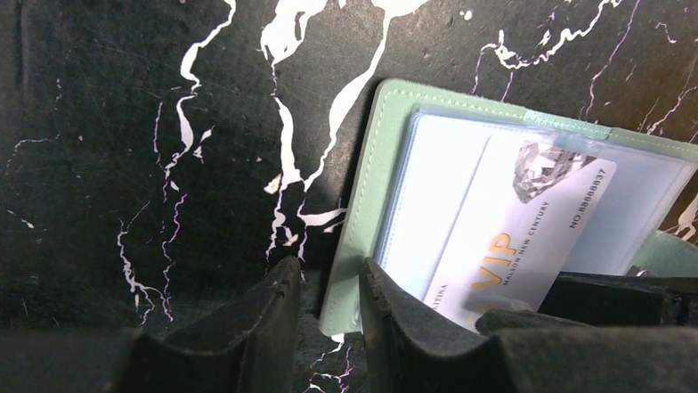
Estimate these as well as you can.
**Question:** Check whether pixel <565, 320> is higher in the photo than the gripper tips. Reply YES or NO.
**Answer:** NO

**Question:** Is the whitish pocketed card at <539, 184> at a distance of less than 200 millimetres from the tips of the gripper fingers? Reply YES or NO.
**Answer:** YES

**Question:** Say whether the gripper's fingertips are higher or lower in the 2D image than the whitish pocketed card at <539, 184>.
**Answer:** lower

